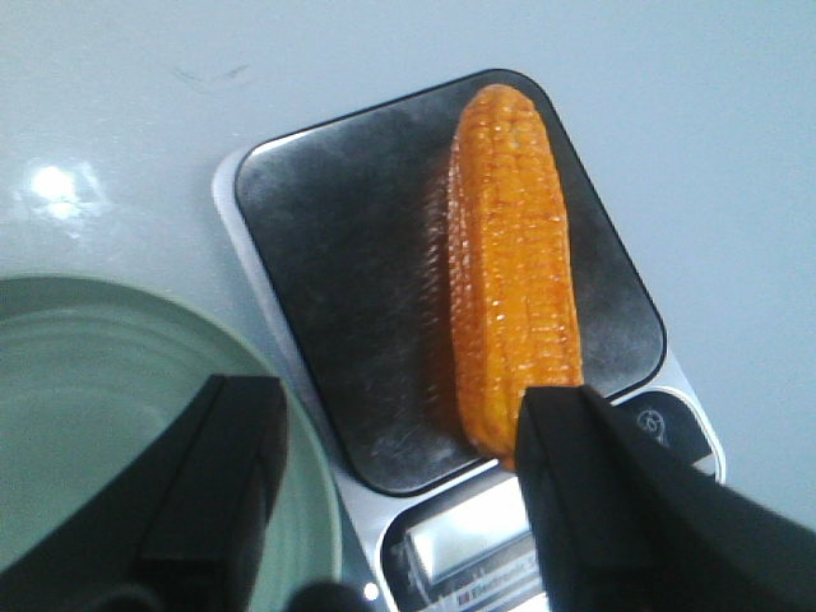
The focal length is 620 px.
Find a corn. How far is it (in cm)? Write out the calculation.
Position in the image: (514, 319)
Edges: (450, 281), (570, 271)
Apparent size = sqrt((570 - 450)^2 + (281 - 271)^2) = 120 px
True size: about 4.0 cm
Depth = focal length * true size / apparent size = 620 * 4.0 / 120 = 20.7 cm
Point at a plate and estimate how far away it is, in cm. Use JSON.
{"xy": [106, 360], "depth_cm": 23.6}
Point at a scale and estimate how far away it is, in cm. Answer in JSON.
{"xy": [333, 207], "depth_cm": 23.4}
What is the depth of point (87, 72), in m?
0.269
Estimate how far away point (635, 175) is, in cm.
30.6
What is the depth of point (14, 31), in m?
0.267
